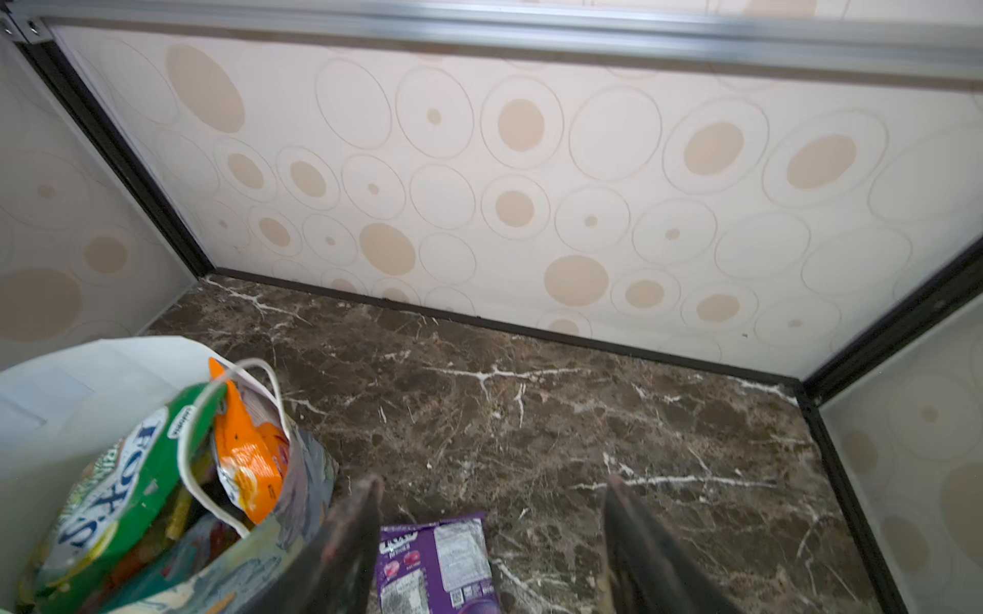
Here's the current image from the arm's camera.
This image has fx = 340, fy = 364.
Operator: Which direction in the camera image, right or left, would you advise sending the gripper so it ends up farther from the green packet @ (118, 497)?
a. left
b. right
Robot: b
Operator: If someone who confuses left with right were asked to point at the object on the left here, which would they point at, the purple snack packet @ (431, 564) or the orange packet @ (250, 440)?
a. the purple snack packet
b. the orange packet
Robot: a
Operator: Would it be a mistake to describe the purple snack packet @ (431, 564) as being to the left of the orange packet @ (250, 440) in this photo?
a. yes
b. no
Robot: a
